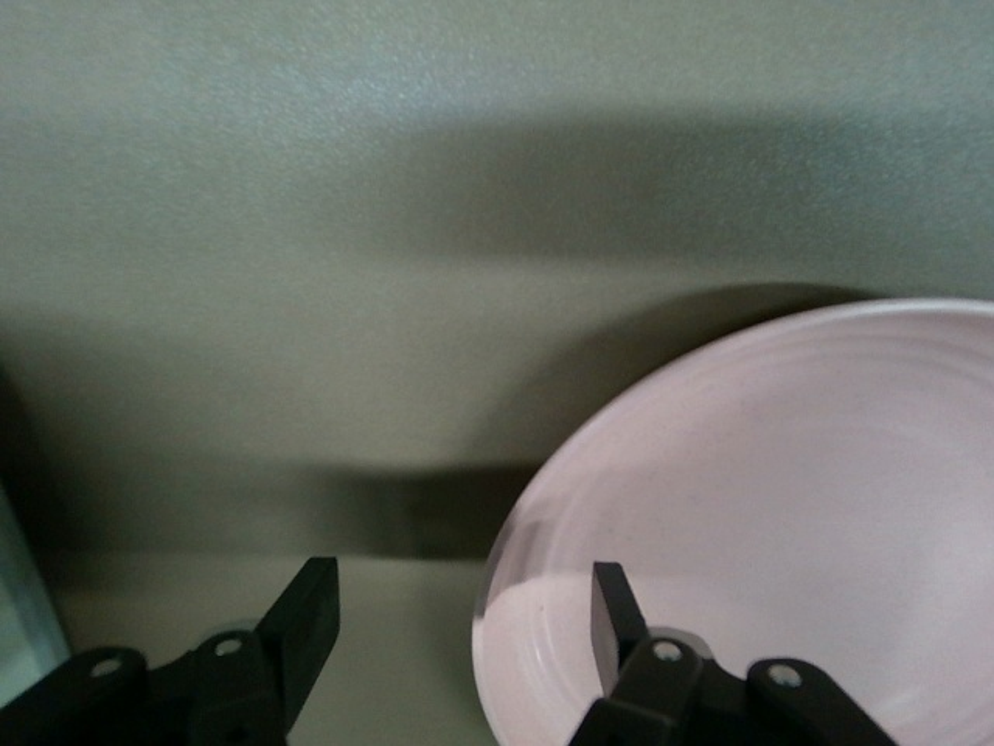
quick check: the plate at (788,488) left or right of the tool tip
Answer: right
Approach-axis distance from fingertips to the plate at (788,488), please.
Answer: 0.7 cm
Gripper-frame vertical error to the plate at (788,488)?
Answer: 3.1 cm up
